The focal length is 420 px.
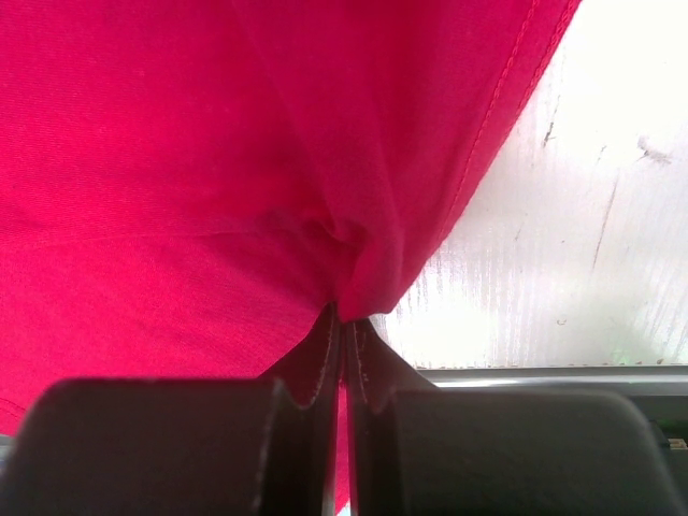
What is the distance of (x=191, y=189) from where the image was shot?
130 millimetres

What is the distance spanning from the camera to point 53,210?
0.137m

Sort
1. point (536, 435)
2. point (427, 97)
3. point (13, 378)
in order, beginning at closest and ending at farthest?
point (536, 435), point (427, 97), point (13, 378)

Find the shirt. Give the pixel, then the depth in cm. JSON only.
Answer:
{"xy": [360, 274], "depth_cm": 13.4}

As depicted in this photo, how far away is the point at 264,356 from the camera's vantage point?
0.528 ft

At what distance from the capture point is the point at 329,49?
0.104 metres

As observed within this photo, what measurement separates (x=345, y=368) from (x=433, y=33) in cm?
8.0

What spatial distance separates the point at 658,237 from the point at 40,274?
210 mm

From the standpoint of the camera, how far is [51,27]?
0.108 meters

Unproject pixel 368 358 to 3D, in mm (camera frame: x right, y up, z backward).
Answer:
(5, -21, -93)

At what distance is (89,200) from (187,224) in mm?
32

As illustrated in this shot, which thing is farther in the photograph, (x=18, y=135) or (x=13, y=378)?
(x=13, y=378)

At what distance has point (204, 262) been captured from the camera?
0.142 m

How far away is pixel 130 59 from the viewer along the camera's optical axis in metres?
0.111

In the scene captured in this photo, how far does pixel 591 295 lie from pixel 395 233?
0.072 m

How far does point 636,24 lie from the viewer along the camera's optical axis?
3.87 inches

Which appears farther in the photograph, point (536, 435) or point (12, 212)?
point (12, 212)

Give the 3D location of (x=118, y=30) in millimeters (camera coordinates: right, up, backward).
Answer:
(-58, 60, -107)
